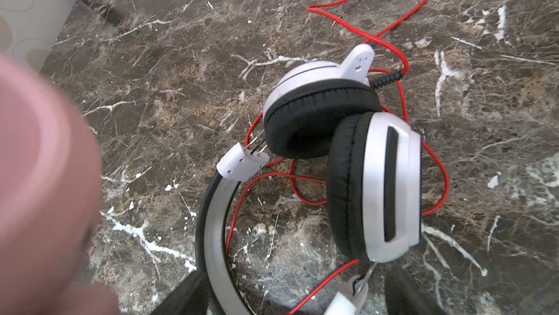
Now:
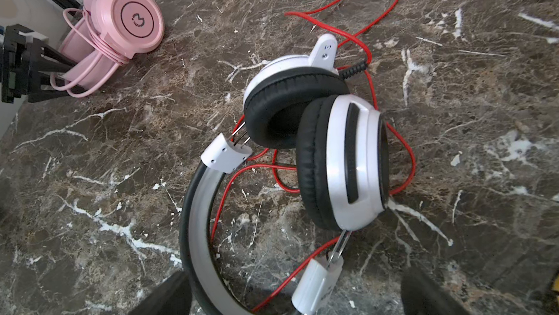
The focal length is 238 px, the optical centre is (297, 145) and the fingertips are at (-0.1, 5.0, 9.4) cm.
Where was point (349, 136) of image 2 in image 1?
[388, 168]
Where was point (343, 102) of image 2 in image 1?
[380, 124]
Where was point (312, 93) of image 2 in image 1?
[343, 109]
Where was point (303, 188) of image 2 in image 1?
[334, 220]
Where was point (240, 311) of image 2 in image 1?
out of view
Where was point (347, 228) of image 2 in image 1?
[378, 261]
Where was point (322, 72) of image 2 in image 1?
[354, 85]
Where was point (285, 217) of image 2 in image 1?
[303, 231]
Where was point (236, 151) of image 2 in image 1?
[253, 161]
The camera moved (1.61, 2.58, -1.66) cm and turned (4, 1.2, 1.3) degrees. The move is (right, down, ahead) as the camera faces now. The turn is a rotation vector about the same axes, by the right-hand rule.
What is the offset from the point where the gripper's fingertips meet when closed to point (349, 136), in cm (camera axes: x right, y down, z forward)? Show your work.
Match in image 1: (388, 168)
Lens distortion: small
Without the rotation = (388, 168) rotated by (-4, -1.2, -1.3) degrees = (384, 183)
Disparity in y = 183 − 136 = 47 px
Pixels from centre = 183 − 145 = 38 px
Depth = (focal length × move down − pixels from centre × move ahead) / disparity = (238 × 2.58 − 38 × (-1.66)) / 47 = (614.04 − (-63.08)) / 47 = 677.12 / 47 = 14.4 cm
Right of the camera = (x − centre x) × depth / focal length = (349 − 297) × 14.4 / 238 = 3.1 cm
Down from the camera = (y − centre y) × depth / focal length = (136 − 145) × 14.4 / 238 = -0.5 cm
From the fingertips = (right, down, depth) − fingertips = (3.1, -0.5, 14.4) − (-0.1, 5.0, 9.4) = (3.2, -5.5, 5.0) cm
Is that point where the fingertips would close? no
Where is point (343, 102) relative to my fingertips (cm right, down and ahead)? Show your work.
Match in image 1: (380, 124)
Lens distortion: small
Without the rotation = (380, 124) rotated by (-4, -1.2, -1.3) degrees = (374, 139)
Disparity in y = 139 − 102 = 37 px
Pixels from centre = 139 − 145 = -6 px
Depth = (focal length × move down − pixels from centre × move ahead) / disparity = (238 × 2.58 − (-6) × (-1.66)) / 37 = (614.04 − 9.96) / 37 = 604.08 / 37 = 16.3 cm
Right of the camera ≈ 3.2 cm
Down from the camera ≈ -2.8 cm
From the fingertips = (right, down, depth) − fingertips = (3.2, -2.8, 16.3) − (-0.1, 5.0, 9.4) = (3.3, -7.8, 6.9) cm
Is that point where the fingertips would close? no
